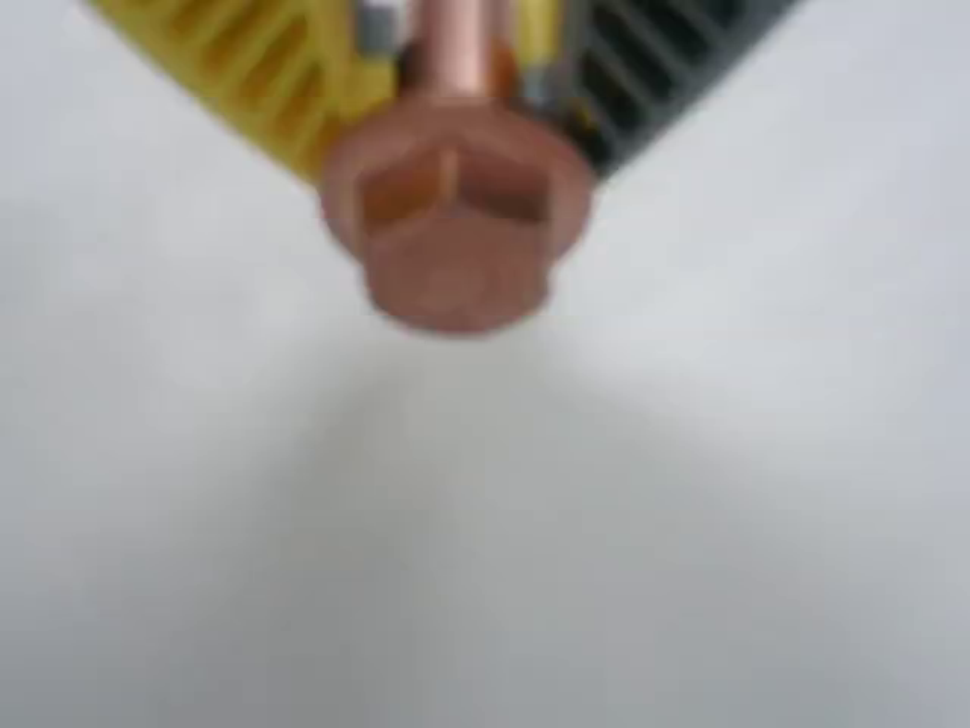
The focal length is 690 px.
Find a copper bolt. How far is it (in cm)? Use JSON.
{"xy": [453, 228], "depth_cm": 6.5}
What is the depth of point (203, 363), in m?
0.158
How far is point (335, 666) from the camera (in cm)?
18.8
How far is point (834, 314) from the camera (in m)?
0.140
